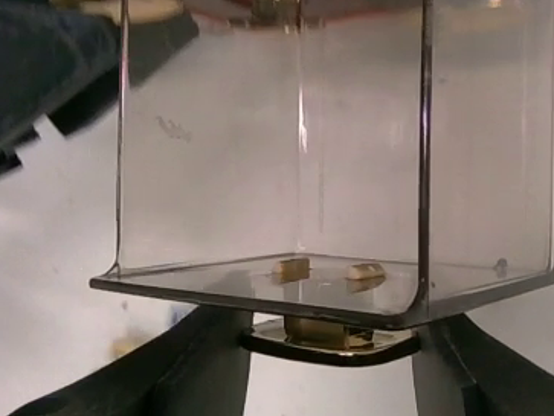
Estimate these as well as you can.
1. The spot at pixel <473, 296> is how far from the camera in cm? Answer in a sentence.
The spot at pixel <473, 296> sits about 12.2 centimetres away.
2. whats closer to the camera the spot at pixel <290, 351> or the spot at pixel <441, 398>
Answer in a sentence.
That would be the spot at pixel <441, 398>.
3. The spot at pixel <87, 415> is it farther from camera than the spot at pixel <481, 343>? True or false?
False
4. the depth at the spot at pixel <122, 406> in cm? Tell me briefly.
7.7 centimetres from the camera.
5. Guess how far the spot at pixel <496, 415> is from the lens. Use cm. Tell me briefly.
6.5 centimetres or so.
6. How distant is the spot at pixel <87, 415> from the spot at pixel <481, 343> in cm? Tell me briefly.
Around 6.0 centimetres, point to point.
